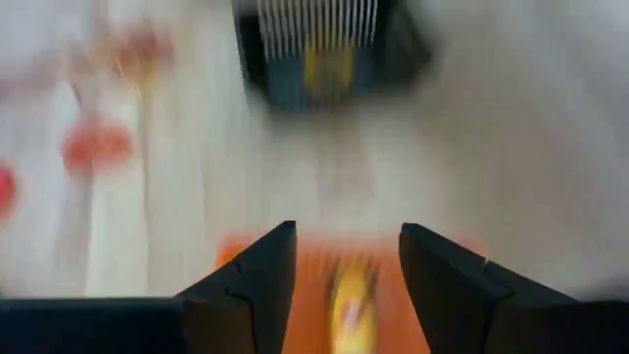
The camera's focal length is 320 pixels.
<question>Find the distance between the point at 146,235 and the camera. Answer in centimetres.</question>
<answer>about 25.5 cm</answer>
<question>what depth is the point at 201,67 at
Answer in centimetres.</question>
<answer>about 32.0 cm</answer>
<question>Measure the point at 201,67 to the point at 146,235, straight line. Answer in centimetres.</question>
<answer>about 17.2 cm</answer>
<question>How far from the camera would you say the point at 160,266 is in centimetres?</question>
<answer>about 24.6 cm</answer>
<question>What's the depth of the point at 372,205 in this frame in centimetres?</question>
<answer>about 26.1 cm</answer>
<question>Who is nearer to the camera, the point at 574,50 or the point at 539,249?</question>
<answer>the point at 539,249</answer>
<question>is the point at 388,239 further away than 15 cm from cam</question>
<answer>yes</answer>
